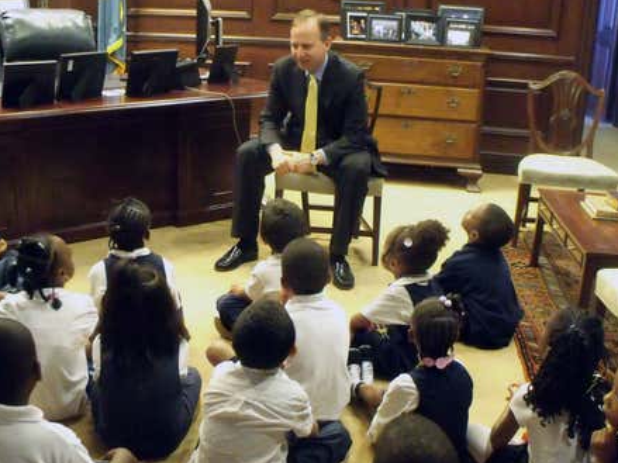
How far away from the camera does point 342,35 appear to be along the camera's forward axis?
19.8ft

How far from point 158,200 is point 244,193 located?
0.68 metres

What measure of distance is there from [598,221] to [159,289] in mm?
2260

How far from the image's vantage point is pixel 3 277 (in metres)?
3.30

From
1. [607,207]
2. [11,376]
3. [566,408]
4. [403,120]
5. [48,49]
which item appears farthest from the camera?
[403,120]

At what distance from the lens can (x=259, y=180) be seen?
170 inches

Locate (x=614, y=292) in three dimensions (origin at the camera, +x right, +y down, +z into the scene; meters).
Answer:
(1.07, 0.21, 3.12)

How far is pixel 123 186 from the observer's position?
461 cm

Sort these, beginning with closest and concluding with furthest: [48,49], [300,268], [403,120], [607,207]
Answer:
[300,268]
[607,207]
[48,49]
[403,120]

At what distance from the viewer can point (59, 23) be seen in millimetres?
5075

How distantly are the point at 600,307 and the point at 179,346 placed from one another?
192 cm

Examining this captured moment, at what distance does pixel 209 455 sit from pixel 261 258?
7.47ft

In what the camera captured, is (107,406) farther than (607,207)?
No

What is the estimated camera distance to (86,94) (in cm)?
444

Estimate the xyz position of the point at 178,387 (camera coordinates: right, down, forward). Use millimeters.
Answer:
(-385, 459, 2545)

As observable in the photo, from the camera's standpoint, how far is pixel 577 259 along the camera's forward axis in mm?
3593

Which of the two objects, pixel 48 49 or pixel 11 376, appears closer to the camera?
pixel 11 376

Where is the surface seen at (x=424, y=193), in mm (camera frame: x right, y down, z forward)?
(765, -252, 5825)

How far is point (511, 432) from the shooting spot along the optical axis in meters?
2.39

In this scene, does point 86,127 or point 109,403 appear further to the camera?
point 86,127

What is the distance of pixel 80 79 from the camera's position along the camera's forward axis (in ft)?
14.4

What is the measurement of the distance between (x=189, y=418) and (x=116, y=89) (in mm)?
2626

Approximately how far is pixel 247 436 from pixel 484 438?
76 cm
